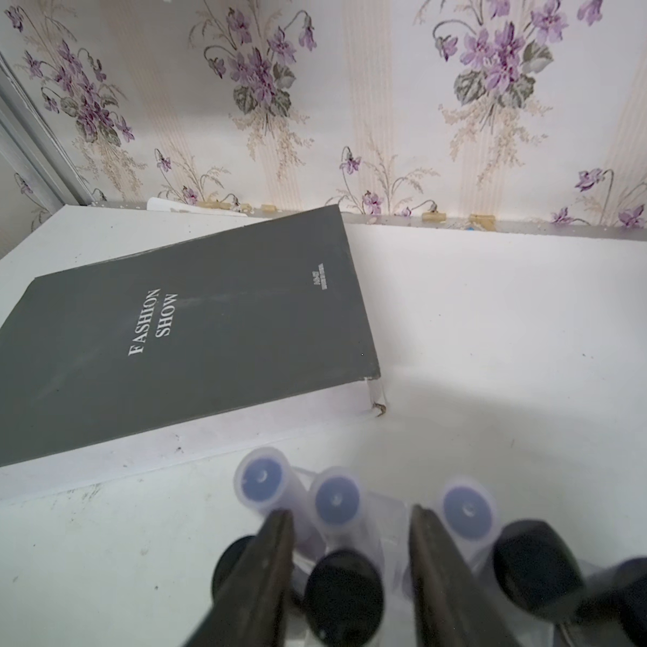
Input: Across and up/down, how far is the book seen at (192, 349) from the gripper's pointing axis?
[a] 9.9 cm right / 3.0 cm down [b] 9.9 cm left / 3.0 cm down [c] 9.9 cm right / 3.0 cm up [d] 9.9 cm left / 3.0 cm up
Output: b
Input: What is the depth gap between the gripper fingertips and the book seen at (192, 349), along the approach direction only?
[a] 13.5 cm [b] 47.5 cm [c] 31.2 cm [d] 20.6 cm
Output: a
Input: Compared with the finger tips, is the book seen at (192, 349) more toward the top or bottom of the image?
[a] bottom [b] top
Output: b
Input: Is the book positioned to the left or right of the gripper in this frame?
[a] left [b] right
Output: a
